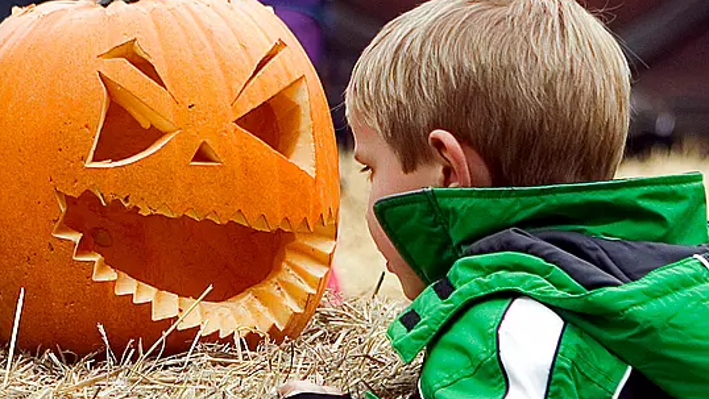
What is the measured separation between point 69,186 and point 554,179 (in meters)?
0.83

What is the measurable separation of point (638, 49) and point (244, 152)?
5250mm

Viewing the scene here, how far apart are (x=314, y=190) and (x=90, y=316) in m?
0.47

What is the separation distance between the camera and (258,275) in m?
2.27

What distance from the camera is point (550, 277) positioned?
1573 millimetres

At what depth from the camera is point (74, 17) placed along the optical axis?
83.8 inches

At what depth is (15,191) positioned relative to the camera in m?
2.03

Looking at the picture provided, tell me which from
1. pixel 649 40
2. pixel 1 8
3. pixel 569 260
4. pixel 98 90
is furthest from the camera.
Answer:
pixel 649 40

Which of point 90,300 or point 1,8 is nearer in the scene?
point 90,300

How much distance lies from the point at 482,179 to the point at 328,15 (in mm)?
4848

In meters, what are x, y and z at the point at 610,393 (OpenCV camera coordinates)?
(0.35, 0.26, 1.56)

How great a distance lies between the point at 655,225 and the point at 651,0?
5.57 meters

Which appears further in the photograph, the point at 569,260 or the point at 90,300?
the point at 90,300

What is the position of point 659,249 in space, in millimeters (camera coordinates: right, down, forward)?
(439, 72, 1664)

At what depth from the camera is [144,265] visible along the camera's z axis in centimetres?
217

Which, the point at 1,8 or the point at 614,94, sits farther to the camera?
the point at 1,8

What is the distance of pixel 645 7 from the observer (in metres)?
7.01

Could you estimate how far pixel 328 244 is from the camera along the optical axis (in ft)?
7.45

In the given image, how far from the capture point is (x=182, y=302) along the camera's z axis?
2.11 metres

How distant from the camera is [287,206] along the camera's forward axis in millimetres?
2133

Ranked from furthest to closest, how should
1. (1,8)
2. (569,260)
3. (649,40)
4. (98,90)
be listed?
1. (649,40)
2. (1,8)
3. (98,90)
4. (569,260)

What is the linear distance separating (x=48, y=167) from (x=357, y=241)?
7.68 ft

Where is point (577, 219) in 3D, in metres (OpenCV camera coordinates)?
(0.33, 0.03, 1.71)
